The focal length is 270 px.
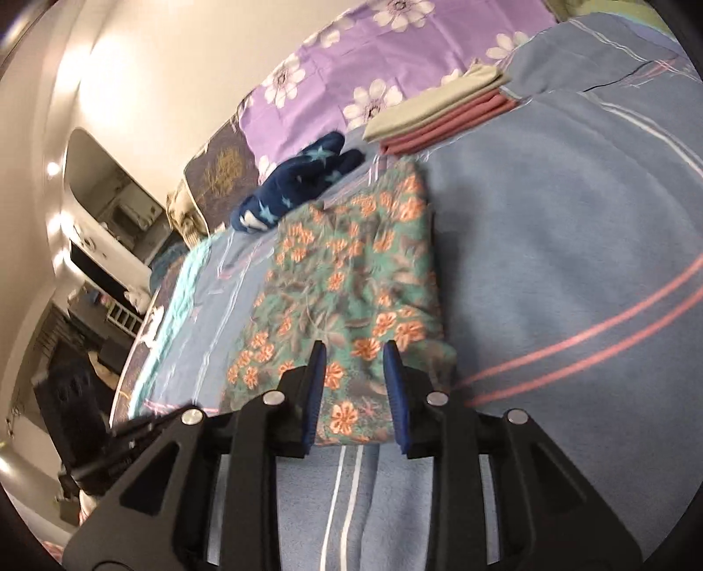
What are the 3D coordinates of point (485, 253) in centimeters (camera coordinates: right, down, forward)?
(9.3, -1.8, 17.0)

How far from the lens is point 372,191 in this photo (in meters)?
0.312

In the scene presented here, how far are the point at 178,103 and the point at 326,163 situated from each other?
4.610 ft

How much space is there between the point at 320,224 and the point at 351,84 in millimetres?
842

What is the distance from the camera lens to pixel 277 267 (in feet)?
1.101

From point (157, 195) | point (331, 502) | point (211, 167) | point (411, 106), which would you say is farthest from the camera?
point (157, 195)

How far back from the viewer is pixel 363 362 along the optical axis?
15.6 cm

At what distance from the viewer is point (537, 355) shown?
11.0 cm

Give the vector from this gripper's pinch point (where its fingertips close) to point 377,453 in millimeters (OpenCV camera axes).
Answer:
(15, 70, 10)

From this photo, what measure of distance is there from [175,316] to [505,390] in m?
0.921

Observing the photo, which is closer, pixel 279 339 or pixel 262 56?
pixel 279 339

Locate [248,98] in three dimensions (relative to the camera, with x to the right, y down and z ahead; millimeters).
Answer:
(-503, -885, 1025)

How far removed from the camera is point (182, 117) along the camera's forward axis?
3.774ft

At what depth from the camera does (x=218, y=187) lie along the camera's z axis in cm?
125.8

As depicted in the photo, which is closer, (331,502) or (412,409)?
(412,409)

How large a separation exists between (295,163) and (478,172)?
0.350m

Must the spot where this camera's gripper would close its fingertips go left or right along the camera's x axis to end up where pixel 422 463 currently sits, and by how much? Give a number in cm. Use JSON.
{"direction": "right", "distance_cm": 3.9}

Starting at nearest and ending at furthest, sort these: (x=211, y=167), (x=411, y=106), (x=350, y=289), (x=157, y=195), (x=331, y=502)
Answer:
(x=331, y=502)
(x=350, y=289)
(x=411, y=106)
(x=211, y=167)
(x=157, y=195)

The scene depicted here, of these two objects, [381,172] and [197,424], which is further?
[381,172]

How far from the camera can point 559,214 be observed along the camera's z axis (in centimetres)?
13.7

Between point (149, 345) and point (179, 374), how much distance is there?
453 millimetres

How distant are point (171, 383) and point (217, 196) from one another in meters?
1.112

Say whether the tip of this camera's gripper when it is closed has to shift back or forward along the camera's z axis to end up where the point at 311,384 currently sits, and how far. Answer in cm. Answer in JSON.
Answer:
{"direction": "back", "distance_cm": 3.9}

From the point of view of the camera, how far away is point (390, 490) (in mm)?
117

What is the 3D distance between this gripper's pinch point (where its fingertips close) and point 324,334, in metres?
0.065

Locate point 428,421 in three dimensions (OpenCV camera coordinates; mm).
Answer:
(24, 43, 71)

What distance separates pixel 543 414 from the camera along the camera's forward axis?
3.54 inches
